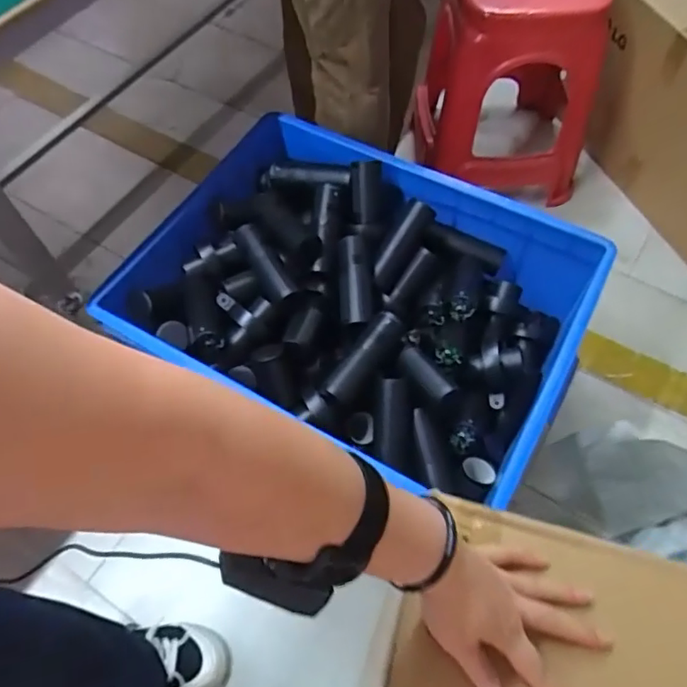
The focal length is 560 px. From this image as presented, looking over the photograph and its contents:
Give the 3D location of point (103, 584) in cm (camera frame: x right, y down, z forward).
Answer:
(-43.2, 43.5, 101.5)

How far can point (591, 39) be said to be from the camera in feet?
3.798

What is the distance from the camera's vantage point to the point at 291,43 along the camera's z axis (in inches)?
44.29

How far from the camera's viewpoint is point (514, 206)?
1008 millimetres

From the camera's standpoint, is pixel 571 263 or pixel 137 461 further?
pixel 571 263

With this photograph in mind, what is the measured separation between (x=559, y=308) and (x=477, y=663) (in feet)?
2.582

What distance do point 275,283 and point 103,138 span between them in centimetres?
99.0

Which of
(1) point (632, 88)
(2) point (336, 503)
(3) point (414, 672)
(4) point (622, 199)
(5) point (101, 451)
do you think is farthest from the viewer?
(4) point (622, 199)

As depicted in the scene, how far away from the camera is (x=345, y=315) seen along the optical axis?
0.927 metres

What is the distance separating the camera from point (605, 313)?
142.0 cm

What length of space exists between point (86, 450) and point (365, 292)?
76.2 centimetres

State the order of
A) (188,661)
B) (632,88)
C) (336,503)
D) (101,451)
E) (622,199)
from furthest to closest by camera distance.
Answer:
1. (622,199)
2. (632,88)
3. (188,661)
4. (336,503)
5. (101,451)

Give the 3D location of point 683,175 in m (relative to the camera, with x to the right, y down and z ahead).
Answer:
(0.831, -0.412, 1.377)

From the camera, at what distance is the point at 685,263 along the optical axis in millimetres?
1427

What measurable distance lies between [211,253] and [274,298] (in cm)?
16.3

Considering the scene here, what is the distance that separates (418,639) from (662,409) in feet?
3.293

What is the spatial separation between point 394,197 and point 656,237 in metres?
0.813

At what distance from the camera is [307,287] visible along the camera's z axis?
982 mm

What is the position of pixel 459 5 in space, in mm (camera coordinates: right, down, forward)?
(240, -700, 1165)

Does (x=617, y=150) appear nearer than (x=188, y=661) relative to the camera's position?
No

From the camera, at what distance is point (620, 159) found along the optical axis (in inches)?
58.41

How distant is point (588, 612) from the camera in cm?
43.0

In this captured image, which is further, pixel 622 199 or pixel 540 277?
pixel 622 199
